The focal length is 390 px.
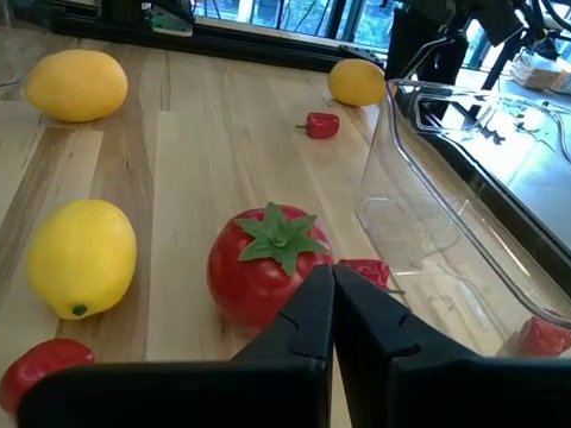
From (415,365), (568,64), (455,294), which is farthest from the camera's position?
(568,64)

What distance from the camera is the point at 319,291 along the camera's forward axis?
0.277 feet

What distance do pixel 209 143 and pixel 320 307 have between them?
31.4 centimetres

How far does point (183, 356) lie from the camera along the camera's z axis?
204 millimetres

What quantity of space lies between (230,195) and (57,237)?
141 millimetres

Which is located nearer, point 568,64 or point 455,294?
point 455,294

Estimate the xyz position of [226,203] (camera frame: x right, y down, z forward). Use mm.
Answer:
(-46, -8, 306)

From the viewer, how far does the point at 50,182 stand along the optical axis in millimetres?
283

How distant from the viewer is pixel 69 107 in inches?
12.68

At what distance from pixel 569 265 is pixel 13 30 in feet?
2.056

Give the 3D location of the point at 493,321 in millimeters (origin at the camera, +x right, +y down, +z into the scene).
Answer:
(148, 77, 267)

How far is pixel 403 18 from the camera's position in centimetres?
37.4

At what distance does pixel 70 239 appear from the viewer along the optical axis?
0.192 metres

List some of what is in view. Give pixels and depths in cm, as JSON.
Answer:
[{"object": "tomato", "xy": [268, 262], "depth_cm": 18.7}]

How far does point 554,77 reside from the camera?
3878mm

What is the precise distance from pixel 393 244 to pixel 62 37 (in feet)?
1.518

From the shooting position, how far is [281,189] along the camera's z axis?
33.5cm

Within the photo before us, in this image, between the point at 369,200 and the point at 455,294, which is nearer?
the point at 455,294
